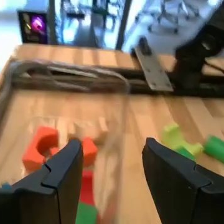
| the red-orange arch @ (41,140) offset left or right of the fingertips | 3.3 inches to the left |
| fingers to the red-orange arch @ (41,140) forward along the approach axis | 6.1 inches |
